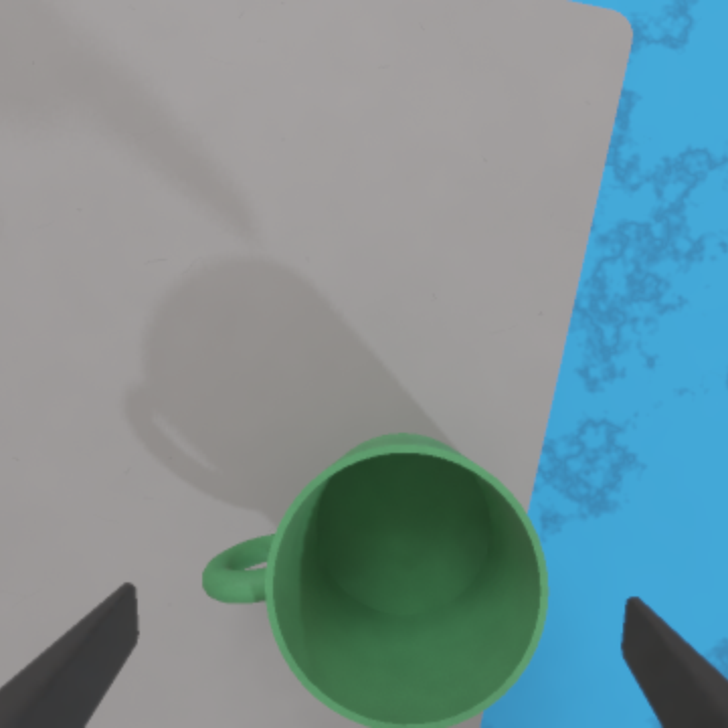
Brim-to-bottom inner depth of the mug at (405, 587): 75mm
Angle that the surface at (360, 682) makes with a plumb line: 2 deg
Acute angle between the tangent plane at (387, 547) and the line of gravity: 90 deg
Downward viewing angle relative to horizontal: 86 deg
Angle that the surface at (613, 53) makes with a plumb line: 90 deg
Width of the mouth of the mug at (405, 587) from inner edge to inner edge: 77mm
